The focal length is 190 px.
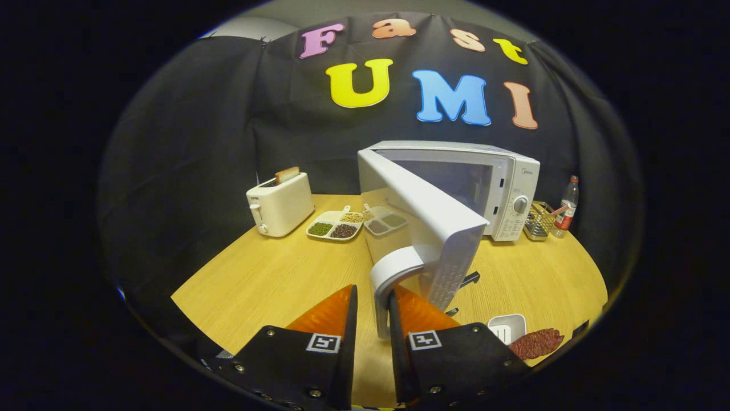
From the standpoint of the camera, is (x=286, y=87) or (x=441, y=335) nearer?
(x=441, y=335)

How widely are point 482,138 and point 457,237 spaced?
828 millimetres

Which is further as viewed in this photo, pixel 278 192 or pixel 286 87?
pixel 286 87

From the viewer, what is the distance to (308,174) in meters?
0.872

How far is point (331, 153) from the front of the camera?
0.821m

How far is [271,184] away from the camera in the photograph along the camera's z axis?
500 millimetres

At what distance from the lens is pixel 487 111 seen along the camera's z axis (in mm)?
585

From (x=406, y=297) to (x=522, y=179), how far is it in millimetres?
375

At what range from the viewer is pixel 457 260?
102 millimetres

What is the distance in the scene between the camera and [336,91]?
68.1 cm

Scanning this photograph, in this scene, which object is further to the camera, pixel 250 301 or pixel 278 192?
pixel 278 192

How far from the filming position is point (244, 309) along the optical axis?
0.260 meters

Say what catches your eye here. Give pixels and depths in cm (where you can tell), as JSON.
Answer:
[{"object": "white microwave", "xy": [510, 188], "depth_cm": 31.7}, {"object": "wire basket", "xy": [539, 220]}, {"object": "bottle", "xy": [572, 192]}, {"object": "wooden table", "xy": [274, 279], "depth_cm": 34.6}, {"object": "white toaster", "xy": [280, 205], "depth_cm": 48.3}, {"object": "small white dish", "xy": [507, 328]}]

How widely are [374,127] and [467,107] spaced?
440 mm

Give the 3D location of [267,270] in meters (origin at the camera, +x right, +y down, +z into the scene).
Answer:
(-0.241, 0.155, 0.372)

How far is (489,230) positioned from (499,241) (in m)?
0.048

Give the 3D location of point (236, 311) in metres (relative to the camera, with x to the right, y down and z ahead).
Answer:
(-0.268, 0.227, 0.249)

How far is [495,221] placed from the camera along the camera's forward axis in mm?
387
